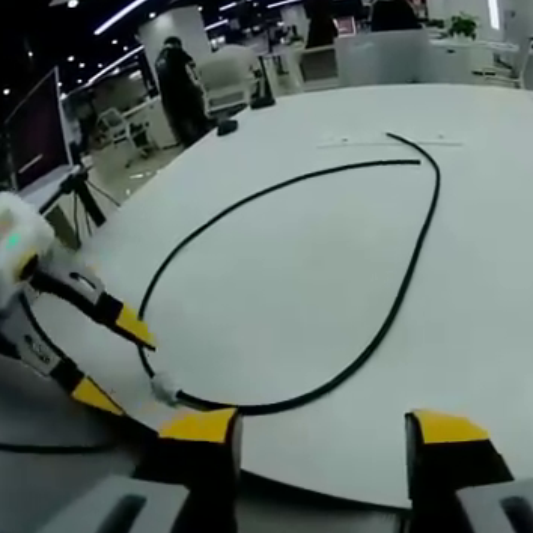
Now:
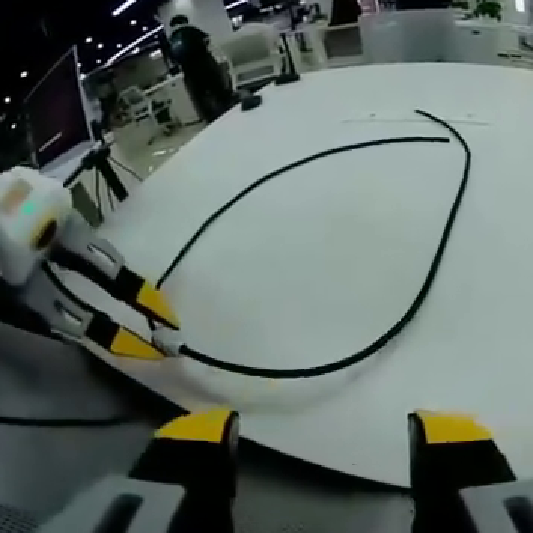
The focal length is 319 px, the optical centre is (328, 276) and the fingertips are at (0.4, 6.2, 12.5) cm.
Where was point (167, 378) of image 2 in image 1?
[146, 404]
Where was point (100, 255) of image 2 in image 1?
[80, 281]
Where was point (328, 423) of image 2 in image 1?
[305, 445]
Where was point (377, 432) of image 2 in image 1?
[353, 451]
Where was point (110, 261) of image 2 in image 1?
[91, 286]
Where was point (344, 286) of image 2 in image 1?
[318, 309]
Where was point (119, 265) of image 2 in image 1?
[99, 291]
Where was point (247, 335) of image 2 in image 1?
[222, 359]
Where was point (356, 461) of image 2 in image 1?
[332, 481]
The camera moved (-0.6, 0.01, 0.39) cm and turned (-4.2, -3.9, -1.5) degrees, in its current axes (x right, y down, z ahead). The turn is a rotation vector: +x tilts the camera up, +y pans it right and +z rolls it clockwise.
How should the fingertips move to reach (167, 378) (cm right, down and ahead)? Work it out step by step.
Same point in image 1: (146, 404)
Lens distortion: too large to triangulate
Depth by eye ≈ 26.9 cm
Right of the camera ≈ -15.6 cm
Down from the camera ≈ 9.9 cm
From the fingertips = (right, down, depth) − fingertips = (-15.6, 9.9, 26.9) − (0.4, 6.2, 12.5) = (-16.0, 3.7, 14.4) cm
Between the fingers? no
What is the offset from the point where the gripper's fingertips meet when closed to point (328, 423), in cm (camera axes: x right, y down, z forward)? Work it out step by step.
Same point in image 1: (305, 445)
Lens distortion: too large to triangulate
Depth by eye ≈ 21.4 cm
Right of the camera ≈ 0.0 cm
Down from the camera ≈ 10.7 cm
From the fingertips = (right, down, depth) − fingertips = (0.0, 10.7, 21.4) − (0.4, 6.2, 12.5) = (-0.4, 4.5, 8.9) cm
Between the fingers? no
